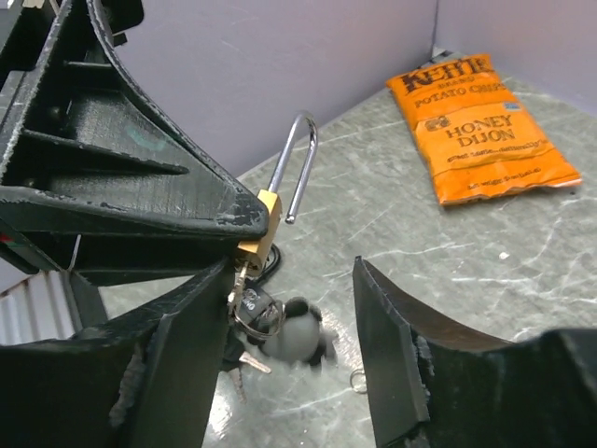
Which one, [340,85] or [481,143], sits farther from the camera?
[340,85]

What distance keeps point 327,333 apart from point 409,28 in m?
0.526

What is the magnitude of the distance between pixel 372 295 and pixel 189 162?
0.081 meters

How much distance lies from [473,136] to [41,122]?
49.6 centimetres

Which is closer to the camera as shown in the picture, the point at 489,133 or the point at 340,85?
the point at 489,133

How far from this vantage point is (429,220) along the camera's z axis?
469mm

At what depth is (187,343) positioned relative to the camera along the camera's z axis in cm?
9.2

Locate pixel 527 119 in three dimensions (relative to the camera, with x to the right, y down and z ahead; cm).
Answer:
(30.6, -14.2, 50.1)

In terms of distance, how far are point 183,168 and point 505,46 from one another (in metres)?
0.637

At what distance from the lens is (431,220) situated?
468mm

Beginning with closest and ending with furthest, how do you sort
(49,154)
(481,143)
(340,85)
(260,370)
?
(49,154) → (260,370) → (481,143) → (340,85)

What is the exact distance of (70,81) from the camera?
0.446 ft

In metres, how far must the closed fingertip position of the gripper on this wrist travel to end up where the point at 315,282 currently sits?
0.302

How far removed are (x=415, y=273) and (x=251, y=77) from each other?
338 millimetres

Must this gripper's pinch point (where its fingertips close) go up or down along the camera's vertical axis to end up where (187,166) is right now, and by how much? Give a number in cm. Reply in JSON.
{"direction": "up", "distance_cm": 3.9}

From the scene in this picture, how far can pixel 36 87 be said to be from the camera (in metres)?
0.120

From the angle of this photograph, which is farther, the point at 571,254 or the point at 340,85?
the point at 340,85

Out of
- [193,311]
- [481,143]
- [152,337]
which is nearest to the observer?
[152,337]

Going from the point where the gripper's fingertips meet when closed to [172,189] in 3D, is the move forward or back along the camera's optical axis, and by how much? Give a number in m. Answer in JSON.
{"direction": "back", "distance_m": 0.020}

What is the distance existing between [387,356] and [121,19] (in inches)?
8.57

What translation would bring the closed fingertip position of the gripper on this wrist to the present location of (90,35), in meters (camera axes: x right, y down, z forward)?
(-0.085, -0.096, 0.002)

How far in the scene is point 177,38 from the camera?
0.418m

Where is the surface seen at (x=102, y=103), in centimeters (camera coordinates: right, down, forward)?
(-7.7, -4.5, 13.8)

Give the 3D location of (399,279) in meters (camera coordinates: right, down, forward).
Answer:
(0.111, 0.067, 0.430)

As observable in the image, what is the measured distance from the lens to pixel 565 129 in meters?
0.516

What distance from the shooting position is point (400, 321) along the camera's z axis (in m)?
0.082

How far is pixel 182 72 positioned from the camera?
0.446 meters
